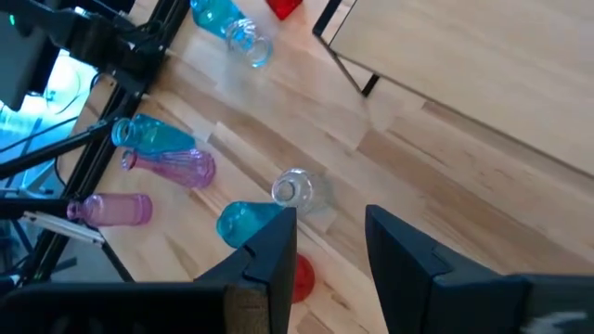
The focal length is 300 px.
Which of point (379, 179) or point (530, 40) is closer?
point (530, 40)

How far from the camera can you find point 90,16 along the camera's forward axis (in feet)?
1.706

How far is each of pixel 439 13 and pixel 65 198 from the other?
31.52 inches

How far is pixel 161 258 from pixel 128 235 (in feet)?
0.353

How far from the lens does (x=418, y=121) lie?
39.6 cm

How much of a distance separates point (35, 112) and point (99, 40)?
3.015m

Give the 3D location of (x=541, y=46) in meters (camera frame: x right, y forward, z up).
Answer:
(0.178, 0.222, 0.090)

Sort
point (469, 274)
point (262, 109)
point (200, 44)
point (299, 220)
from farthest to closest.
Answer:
point (200, 44), point (262, 109), point (299, 220), point (469, 274)

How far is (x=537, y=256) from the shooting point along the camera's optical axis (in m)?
0.324

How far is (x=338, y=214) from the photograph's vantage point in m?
0.428

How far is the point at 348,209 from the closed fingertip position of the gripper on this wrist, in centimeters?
32.0

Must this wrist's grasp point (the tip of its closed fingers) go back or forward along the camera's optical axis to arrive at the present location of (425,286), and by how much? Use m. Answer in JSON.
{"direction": "back", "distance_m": 0.046}

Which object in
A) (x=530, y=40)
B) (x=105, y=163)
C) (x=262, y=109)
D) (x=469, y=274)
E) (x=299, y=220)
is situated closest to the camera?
(x=469, y=274)

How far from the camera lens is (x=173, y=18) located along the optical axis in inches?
24.43

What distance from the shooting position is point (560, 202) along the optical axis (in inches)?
12.66

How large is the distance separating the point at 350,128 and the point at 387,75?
167 mm

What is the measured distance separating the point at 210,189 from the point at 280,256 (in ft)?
1.626

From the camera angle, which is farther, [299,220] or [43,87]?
[43,87]

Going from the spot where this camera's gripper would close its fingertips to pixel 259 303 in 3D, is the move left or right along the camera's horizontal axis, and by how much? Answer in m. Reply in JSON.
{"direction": "left", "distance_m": 0.018}

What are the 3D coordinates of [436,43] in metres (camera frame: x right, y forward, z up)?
(0.114, 0.256, 0.106)

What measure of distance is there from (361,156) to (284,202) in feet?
0.442

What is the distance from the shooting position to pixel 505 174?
0.346 m

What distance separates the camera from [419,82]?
25.9cm

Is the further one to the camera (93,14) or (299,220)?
(93,14)

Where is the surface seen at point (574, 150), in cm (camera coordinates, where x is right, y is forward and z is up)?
(18.9, 20.8, 1.1)

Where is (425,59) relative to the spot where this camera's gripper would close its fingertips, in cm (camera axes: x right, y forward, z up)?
(9.5, 14.9, 11.1)

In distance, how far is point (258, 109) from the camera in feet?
1.680
